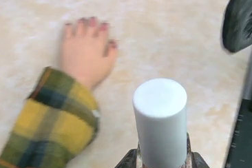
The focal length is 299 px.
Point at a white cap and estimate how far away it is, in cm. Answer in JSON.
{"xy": [159, 122], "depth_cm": 8.1}
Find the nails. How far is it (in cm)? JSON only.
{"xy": [93, 22], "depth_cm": 52.0}
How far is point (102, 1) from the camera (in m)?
0.593
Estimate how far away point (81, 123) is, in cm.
39.1
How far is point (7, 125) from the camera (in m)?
0.418
